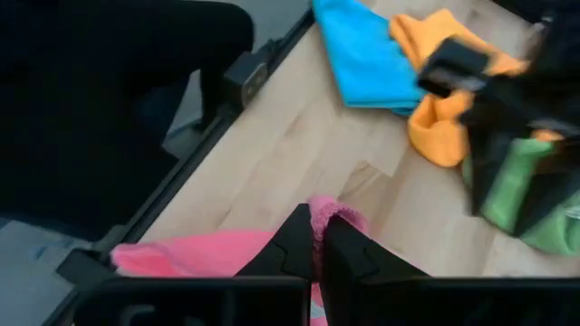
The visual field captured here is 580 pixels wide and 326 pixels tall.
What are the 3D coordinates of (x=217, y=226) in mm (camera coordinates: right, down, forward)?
(-73, 64, 301)

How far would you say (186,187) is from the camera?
0.31 m

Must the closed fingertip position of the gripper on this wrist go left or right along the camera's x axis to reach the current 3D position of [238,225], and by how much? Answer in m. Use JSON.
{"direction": "left", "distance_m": 0.062}

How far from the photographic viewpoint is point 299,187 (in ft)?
1.09

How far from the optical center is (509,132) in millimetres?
191

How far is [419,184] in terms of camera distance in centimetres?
36.0

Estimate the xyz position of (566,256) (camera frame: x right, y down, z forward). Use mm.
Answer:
(343, 113, 358)

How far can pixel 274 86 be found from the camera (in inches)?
14.71

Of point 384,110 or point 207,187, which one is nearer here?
point 207,187

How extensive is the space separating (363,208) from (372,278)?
290 mm

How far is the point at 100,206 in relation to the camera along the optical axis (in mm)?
502

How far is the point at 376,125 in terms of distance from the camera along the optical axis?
0.38 meters

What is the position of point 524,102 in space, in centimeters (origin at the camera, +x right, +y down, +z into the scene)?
(15.2, -4.0, 18.7)

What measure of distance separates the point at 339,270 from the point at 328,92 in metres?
0.34

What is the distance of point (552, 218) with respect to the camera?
0.34 metres

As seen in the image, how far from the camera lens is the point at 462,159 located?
37.3 cm

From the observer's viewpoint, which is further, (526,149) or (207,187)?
(526,149)

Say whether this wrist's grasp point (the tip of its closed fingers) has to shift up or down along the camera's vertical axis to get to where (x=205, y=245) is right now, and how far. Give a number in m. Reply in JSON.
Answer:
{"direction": "down", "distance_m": 0.060}

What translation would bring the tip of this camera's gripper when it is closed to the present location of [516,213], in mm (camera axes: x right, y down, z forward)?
(153, 16, 99)

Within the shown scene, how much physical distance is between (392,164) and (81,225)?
526mm

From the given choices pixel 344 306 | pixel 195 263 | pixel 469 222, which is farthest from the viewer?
pixel 469 222

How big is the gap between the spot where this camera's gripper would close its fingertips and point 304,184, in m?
0.23

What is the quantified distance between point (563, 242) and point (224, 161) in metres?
0.40

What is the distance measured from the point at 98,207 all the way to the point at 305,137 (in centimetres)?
39.3

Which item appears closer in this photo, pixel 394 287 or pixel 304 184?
pixel 394 287

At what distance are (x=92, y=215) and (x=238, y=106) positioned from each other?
0.36 m

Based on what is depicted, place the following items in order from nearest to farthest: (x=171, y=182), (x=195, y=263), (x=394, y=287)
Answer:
(x=394, y=287)
(x=195, y=263)
(x=171, y=182)
